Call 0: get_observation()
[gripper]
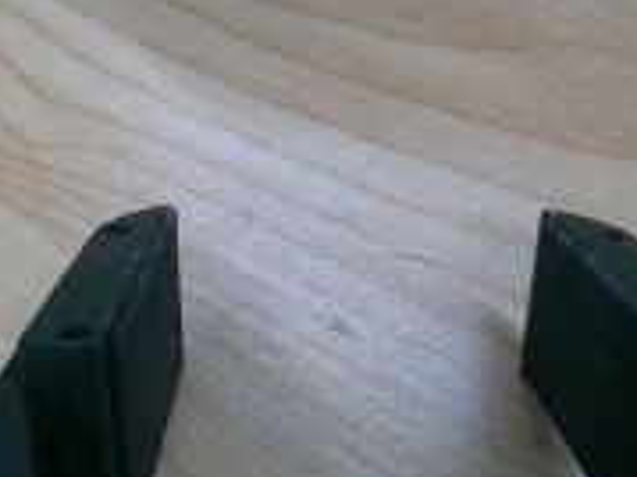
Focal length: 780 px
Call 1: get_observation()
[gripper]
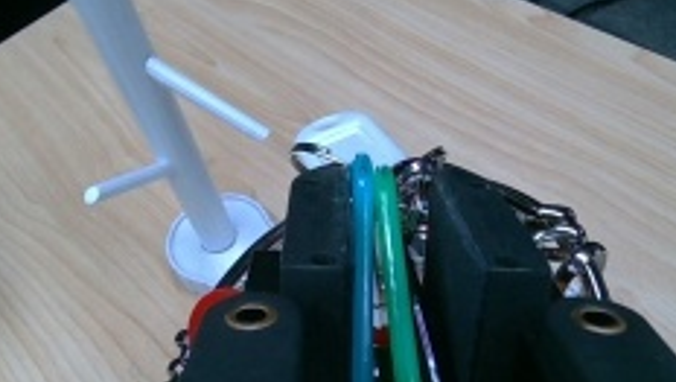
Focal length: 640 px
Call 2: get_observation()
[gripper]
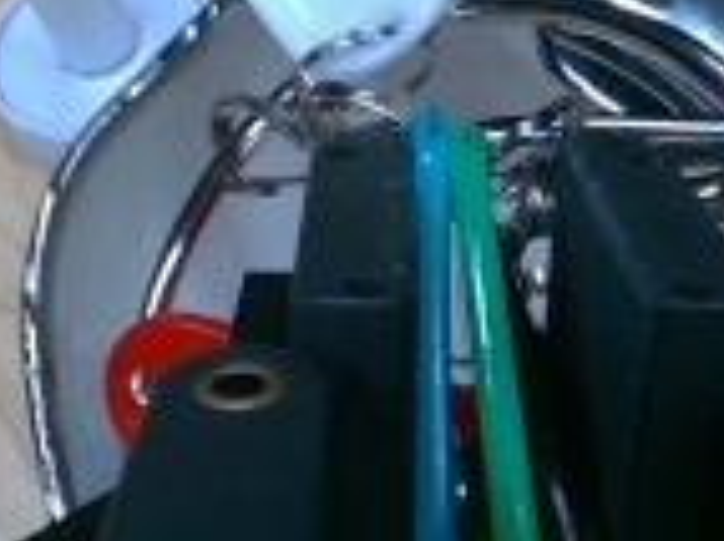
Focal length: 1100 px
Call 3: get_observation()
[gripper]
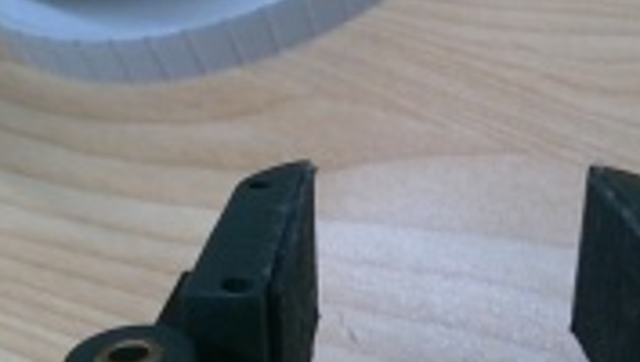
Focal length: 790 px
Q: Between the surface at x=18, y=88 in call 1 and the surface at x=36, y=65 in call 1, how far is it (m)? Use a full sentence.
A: The Euclidean distance from the surface at x=36, y=65 in call 1 to the surface at x=18, y=88 in call 1 measures 0.025 m.
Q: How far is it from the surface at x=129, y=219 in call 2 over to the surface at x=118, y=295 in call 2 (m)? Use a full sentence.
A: The segment joining the surface at x=129, y=219 in call 2 and the surface at x=118, y=295 in call 2 has a length of 0.011 m.
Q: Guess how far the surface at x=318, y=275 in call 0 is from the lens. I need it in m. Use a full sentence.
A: The camera sees the surface at x=318, y=275 in call 0 at a depth of 0.115 m.
